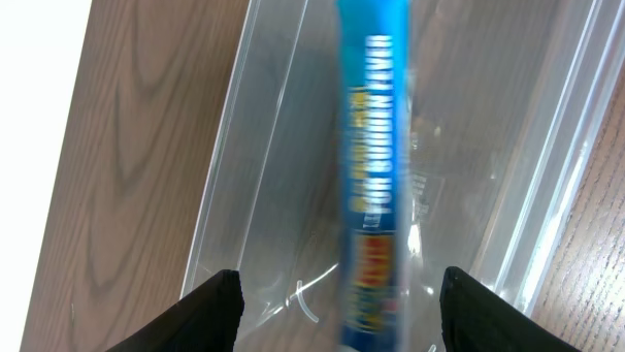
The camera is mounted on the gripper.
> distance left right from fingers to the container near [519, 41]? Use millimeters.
109 millimeters to the right
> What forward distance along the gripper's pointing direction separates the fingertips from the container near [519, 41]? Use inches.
5.3 inches
